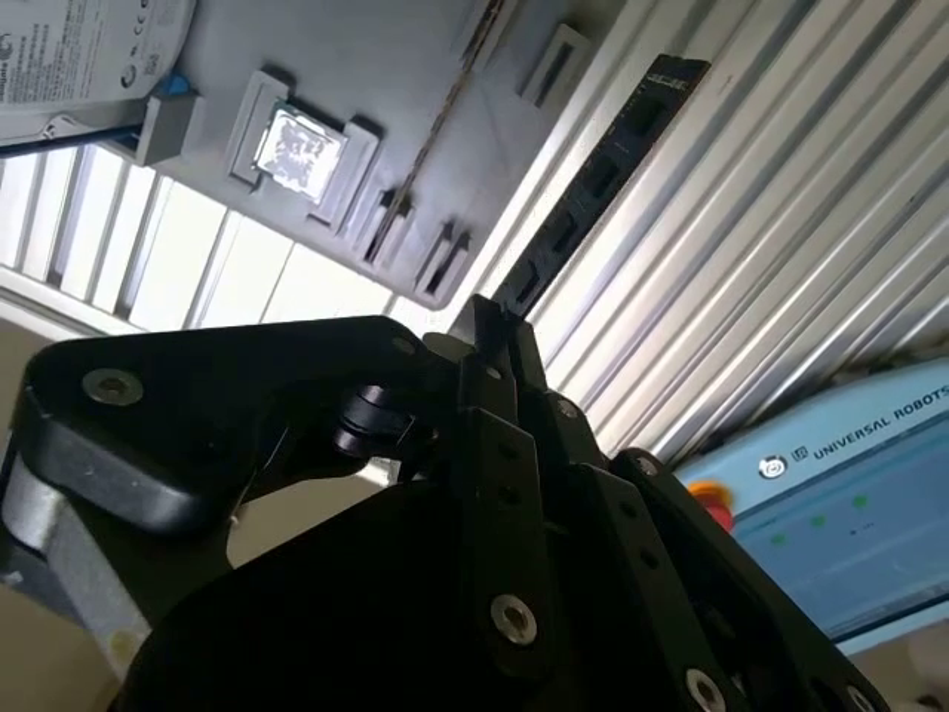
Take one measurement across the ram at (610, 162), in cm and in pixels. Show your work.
Actual size ≈ 7.1 cm
Opposite edges: (506, 307), (685, 59)
Size in pixels = √((685 - 506)² + (307 - 59)²) = 306 px
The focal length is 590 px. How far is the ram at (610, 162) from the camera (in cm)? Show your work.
Distance from the camera = focal length · actual size / size in pixels = 590 · 7.1 / 306 = 13.7 cm
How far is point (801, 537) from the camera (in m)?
0.386
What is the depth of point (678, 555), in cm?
10.0
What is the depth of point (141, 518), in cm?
6.6
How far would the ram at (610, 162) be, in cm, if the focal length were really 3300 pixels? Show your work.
Distance from the camera = focal length · actual size / size in pixels = 3300 · 7.1 / 306 = 76.6 cm
